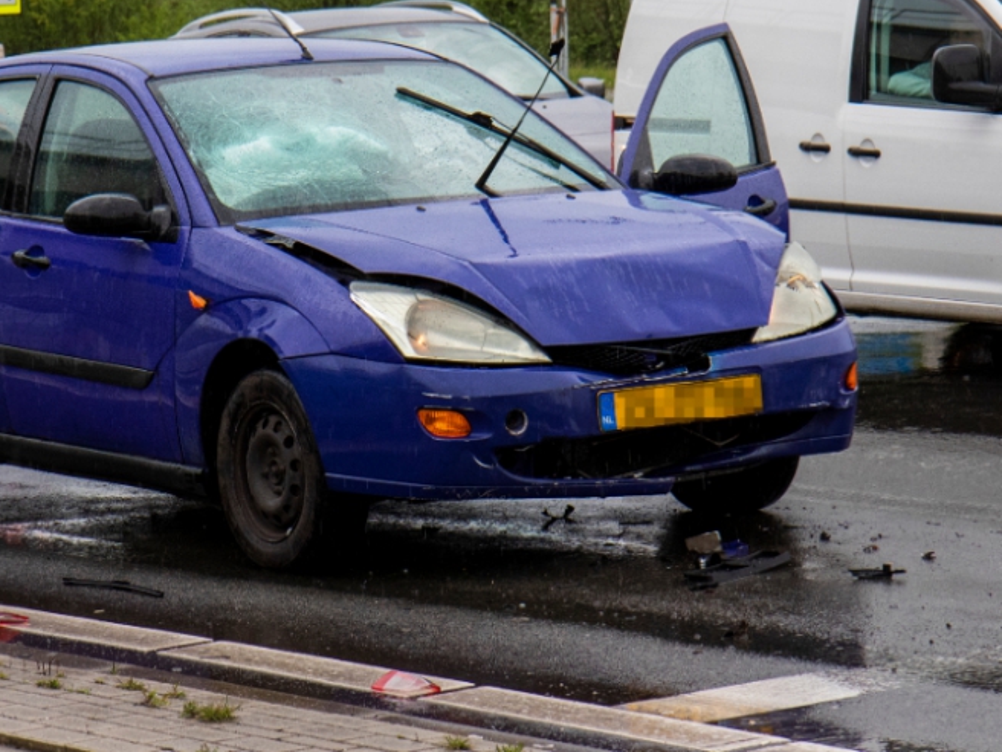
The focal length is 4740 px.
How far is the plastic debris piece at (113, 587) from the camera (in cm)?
1360.9
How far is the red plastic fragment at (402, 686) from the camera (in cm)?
1069.5
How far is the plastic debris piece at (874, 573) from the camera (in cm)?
1287.5
